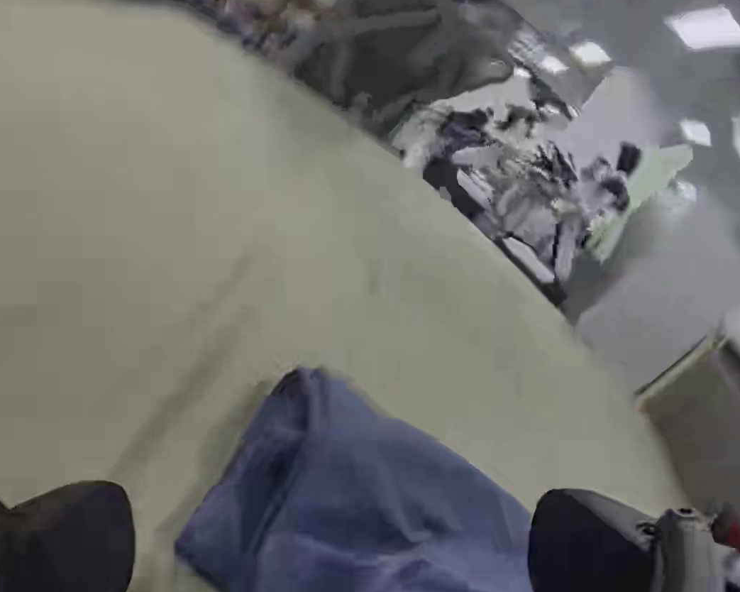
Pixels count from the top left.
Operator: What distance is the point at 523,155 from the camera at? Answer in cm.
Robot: 334.4
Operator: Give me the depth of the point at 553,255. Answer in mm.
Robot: 3051
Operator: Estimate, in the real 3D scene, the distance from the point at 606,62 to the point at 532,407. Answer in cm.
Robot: 751.0
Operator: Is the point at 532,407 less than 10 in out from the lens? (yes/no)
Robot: No.
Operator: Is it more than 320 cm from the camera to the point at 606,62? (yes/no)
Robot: Yes.
